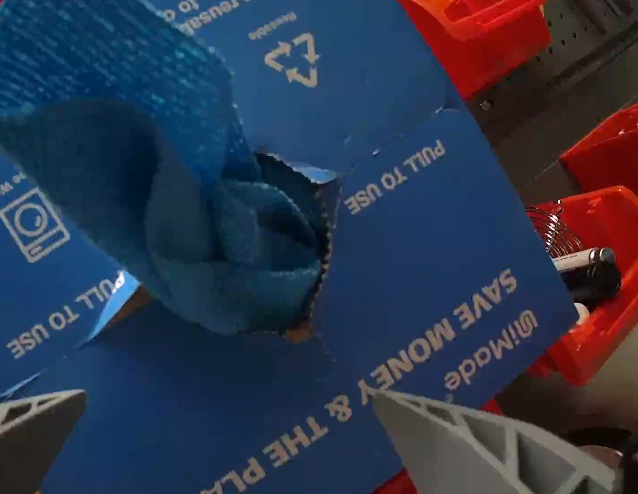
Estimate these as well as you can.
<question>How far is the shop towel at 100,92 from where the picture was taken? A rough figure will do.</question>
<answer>Approximately 0.07 m.</answer>
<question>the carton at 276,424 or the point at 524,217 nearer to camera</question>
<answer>The carton at 276,424.</answer>
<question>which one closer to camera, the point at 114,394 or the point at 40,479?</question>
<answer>The point at 40,479.</answer>
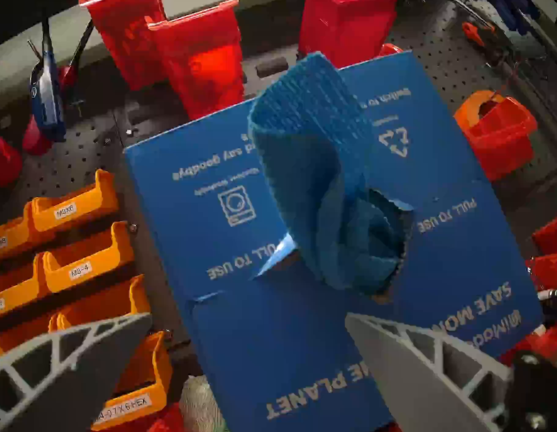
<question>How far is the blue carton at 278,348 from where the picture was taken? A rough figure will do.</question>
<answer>Approximately 0.13 m.</answer>
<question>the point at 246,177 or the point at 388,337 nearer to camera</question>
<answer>The point at 388,337.</answer>
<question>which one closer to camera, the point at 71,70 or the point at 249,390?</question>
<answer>The point at 249,390.</answer>
